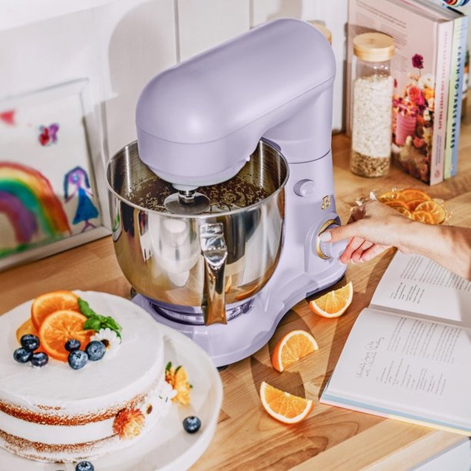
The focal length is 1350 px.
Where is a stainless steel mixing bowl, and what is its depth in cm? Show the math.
Position in the image: (198, 240)
Edges: (113, 238), (282, 232)
Apparent size = √((282 − 113)² + (238 − 232)²) = 169 px
True size ≈ 18.9 cm
Distance from the camera = focal length × true size ÷ apparent size = 1350 × 18.9 ÷ 169 = 151.0 cm
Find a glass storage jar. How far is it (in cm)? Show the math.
Position in the image: (372, 104)
Edges: (369, 176), (373, 32)
Apparent size = √((373 − 369)² + (176 − 32)²) = 144 px
True size ≈ 20.4 cm
Distance from the camera = focal length × true size ÷ apparent size = 1350 × 20.4 ÷ 144 = 191.2 cm
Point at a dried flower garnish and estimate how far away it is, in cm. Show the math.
Position in the image: (179, 383)
Edges: (170, 362), (186, 404)
Apparent size = √((186 − 170)² + (404 − 362)²) = 45 px
True size ≈ 5.2 cm
Distance from the camera = focal length × true size ÷ apparent size = 1350 × 5.2 ÷ 45 = 156.0 cm
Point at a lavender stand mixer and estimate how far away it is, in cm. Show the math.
Position in the image: (232, 188)
Edges: (198, 343), (265, 24)
Apparent size = √((265 − 198)² + (343 − 24)²) = 326 px
True size ≈ 36.6 cm
Distance from the camera = focal length × true size ÷ apparent size = 1350 × 36.6 ÷ 326 = 151.6 cm
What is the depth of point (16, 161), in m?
1.727
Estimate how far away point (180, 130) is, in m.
1.395
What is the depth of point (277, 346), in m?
1.586
